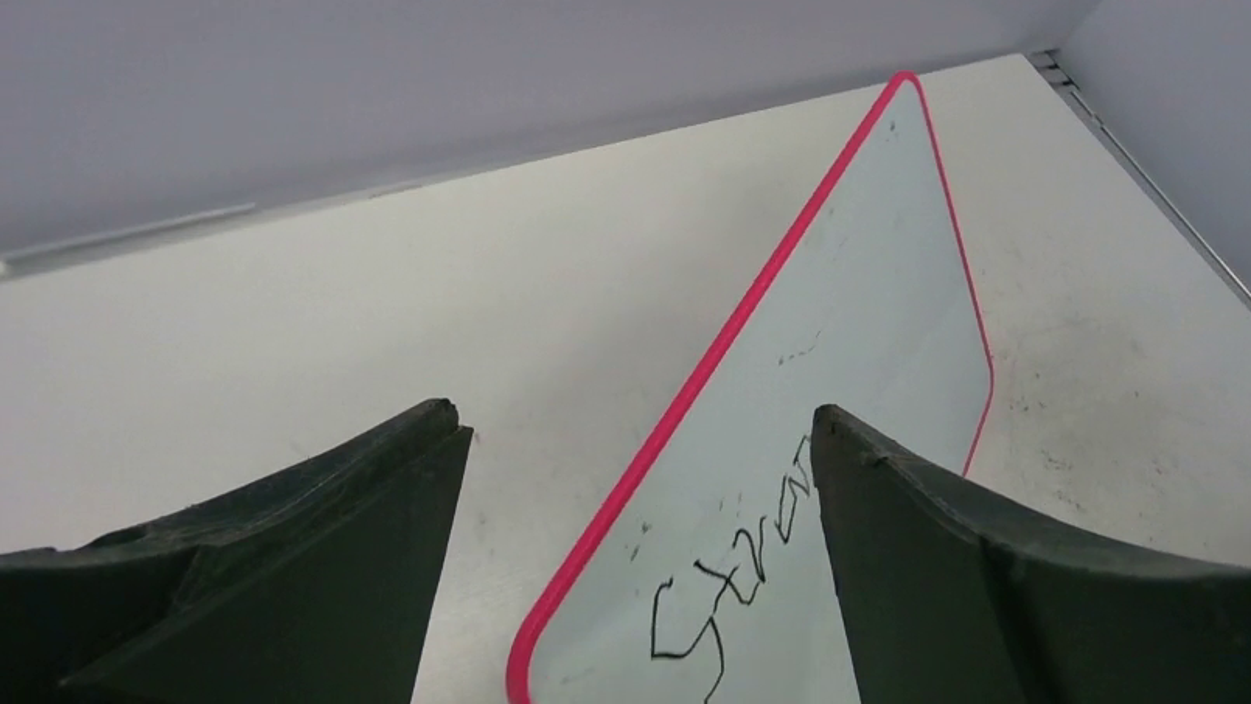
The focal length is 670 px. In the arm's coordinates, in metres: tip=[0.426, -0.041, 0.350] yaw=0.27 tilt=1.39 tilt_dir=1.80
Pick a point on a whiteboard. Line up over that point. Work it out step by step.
Whiteboard: pixel (684, 614)
Spot straight below the gripper: (581, 519)
Error right in the image ≈ 0.048 m
Error up in the image ≈ -0.025 m
Image right, in the arm's axes = (cos(yaw), sin(yaw)) = (cos(0.27), sin(0.27)) = (0.964, 0.267)
Image up, in the arm's axes = (-sin(yaw), cos(yaw)) = (-0.267, 0.964)
Move = error right × image right + error up × image up = 0.048 × (0.964, 0.267) + (-0.025) × (-0.267, 0.964) = (0.053, -0.011) m
New position = tip + move = (0.426, -0.041) + (0.053, -0.011) = (0.479, -0.052) m
Length of the move = √(0.053² + (-0.011)²) = 0.054 m
Already lined up (within 0.02 m)? 0.054 ≥ 0.02, so no
